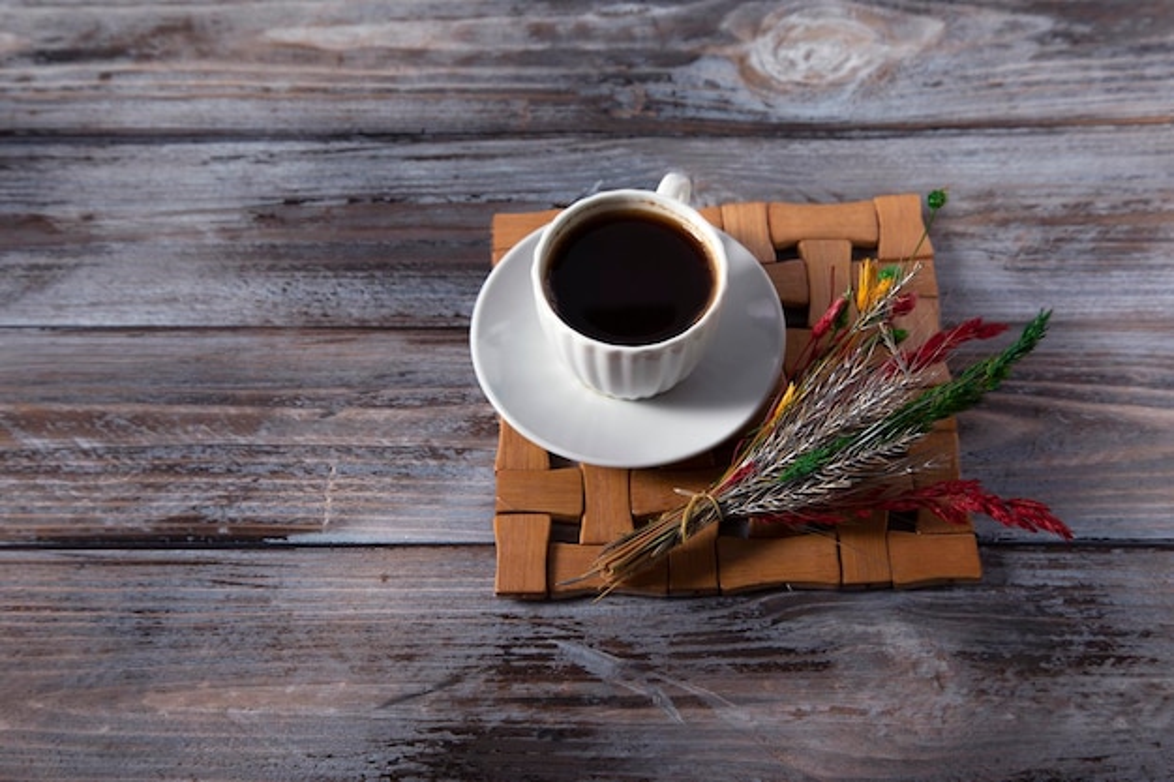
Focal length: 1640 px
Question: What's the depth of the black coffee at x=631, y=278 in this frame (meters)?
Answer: 0.728

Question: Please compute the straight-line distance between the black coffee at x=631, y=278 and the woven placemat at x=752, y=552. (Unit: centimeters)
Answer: 13.4

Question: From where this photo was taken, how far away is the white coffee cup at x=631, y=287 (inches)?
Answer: 28.6

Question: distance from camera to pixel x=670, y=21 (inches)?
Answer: 35.3

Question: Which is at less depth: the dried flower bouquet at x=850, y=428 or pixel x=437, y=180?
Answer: dried flower bouquet at x=850, y=428

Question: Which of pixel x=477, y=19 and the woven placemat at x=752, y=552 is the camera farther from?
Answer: pixel x=477, y=19

